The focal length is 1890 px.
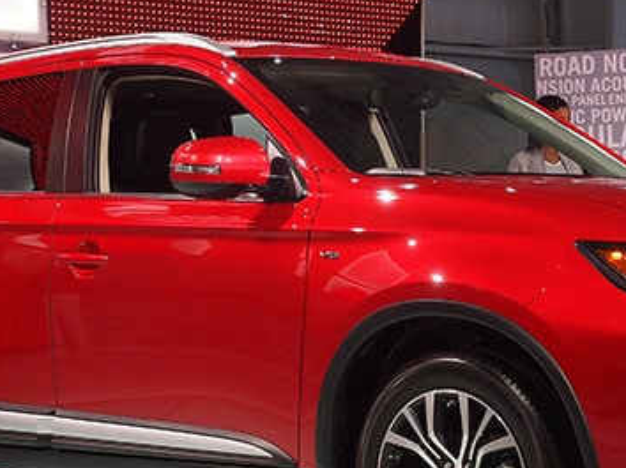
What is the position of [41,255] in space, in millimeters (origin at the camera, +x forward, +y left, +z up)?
(6295, 896, -70)

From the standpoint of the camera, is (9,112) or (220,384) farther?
(9,112)

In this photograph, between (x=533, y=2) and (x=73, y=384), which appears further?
(x=533, y=2)

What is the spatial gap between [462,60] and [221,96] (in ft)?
66.0

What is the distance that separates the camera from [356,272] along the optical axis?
5.40 m

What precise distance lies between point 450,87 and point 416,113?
39 cm

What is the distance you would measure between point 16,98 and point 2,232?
1.81 feet

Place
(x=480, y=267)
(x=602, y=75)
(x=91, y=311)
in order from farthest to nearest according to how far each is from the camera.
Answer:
(x=602, y=75), (x=91, y=311), (x=480, y=267)

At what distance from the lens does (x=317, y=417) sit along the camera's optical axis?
5505 mm

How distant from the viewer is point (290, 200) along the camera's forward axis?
5.64m

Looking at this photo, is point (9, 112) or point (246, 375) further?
point (9, 112)

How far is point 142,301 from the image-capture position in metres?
5.95

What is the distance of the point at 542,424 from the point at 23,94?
2544mm

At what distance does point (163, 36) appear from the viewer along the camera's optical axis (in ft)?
21.1

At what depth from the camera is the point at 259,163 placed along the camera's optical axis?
18.2ft

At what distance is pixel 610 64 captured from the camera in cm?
1296

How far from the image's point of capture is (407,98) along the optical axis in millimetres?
6338

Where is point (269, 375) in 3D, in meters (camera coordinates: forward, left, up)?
(5.61, 0.13, -0.42)

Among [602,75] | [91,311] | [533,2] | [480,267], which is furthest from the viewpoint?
[533,2]

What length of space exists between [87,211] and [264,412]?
3.33 ft

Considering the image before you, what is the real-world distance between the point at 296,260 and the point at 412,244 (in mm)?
425

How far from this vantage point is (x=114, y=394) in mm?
6059

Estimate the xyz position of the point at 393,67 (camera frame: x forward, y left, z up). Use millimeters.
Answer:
(6480, -276, 569)
